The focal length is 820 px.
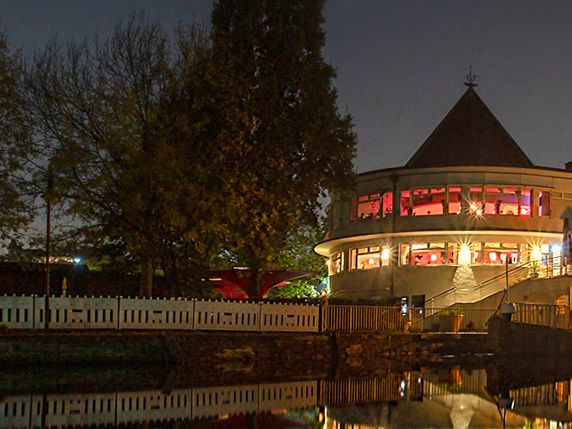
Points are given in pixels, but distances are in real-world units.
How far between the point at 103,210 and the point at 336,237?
57.3ft

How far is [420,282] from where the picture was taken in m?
39.4

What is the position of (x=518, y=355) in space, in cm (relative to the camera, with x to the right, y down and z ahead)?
(762, 465, 2598)

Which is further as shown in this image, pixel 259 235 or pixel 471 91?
pixel 471 91

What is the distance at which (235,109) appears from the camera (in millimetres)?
28606

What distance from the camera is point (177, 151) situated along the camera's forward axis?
91.3ft

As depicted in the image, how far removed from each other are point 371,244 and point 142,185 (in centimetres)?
1747

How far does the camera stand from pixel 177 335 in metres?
23.8

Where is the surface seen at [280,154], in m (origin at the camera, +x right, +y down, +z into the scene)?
(-0.11, -2.10, 29.51)

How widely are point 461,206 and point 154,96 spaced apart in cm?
1687

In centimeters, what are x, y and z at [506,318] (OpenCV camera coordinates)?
(739, 351, 2664)

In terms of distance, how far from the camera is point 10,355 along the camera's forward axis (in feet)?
74.2

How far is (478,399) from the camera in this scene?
15.5m

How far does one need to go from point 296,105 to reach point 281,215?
443 centimetres

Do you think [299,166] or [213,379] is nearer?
[213,379]

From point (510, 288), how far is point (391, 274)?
7378mm

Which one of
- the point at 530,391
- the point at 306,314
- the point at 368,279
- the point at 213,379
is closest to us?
the point at 530,391

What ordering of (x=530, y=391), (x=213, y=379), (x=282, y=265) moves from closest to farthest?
(x=530, y=391) < (x=213, y=379) < (x=282, y=265)

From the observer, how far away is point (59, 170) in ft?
92.3

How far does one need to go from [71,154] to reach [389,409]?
692 inches

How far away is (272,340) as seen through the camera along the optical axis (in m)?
24.5

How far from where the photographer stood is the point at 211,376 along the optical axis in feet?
71.6

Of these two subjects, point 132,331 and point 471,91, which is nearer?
point 132,331
